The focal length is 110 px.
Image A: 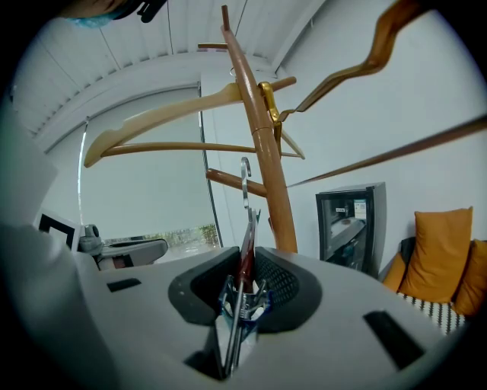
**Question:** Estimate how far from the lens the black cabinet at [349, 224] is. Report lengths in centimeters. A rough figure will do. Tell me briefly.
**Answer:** About 53 cm.

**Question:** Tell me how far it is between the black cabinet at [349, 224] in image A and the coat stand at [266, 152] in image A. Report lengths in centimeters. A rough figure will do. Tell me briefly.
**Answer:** Estimated: 74 cm.

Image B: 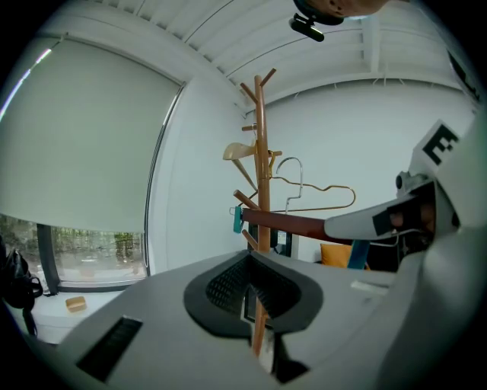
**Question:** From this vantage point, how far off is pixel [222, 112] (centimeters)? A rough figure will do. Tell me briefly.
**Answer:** About 127 cm from the camera.

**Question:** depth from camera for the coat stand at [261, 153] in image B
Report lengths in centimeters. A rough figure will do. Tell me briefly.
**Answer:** I'd estimate 32 cm.

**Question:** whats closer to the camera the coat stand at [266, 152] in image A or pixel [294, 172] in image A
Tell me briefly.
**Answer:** It's the coat stand at [266, 152] in image A.

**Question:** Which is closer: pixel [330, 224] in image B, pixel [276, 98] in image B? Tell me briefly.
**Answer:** Pixel [330, 224] in image B, I think.

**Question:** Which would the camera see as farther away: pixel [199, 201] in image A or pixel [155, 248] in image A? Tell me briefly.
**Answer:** Pixel [199, 201] in image A is farther.

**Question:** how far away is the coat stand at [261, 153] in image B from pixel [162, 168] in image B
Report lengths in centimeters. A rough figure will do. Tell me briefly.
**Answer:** Somewhere around 77 cm.

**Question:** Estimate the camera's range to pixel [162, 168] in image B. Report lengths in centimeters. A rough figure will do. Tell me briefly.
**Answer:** 72 cm.

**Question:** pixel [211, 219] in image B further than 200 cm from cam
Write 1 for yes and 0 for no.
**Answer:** 0

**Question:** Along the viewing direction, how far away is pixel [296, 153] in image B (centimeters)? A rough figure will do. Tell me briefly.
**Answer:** Around 124 cm.

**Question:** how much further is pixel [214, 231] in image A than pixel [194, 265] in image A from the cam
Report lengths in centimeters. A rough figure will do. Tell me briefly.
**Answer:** It's 106 cm deeper.

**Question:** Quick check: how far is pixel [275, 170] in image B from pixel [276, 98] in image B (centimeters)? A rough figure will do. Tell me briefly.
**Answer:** I get 111 cm.

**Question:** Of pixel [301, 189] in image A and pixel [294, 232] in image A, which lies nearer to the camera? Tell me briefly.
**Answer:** Looks like pixel [294, 232] in image A.

